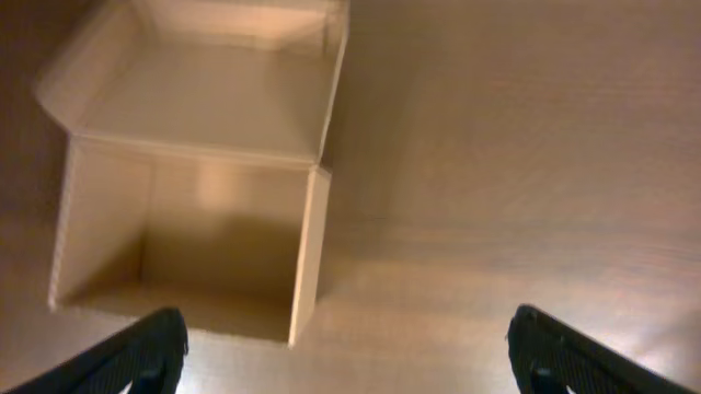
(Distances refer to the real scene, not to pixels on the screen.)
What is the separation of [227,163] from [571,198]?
337 mm

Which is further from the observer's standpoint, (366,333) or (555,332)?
(366,333)

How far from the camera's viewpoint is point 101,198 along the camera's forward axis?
0.303m

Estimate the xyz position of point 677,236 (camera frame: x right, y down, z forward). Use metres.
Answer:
(0.304, 0.037, 0.330)

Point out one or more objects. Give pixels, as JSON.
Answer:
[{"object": "box", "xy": [310, 235]}]

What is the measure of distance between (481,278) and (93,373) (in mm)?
332

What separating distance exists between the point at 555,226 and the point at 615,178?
0.231 feet

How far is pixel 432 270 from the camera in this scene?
0.346m

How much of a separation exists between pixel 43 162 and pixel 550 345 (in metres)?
0.482

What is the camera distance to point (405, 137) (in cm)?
34.6

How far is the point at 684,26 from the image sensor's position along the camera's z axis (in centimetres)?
32.6

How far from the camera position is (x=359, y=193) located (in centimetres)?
35.0

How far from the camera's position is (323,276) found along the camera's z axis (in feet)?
1.162

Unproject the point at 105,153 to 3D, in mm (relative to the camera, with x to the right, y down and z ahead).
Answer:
(-211, -38, 301)

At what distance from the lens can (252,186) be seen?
0.358 metres

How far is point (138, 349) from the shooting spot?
0.244ft

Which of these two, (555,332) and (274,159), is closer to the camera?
(555,332)

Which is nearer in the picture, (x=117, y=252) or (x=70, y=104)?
(x=70, y=104)
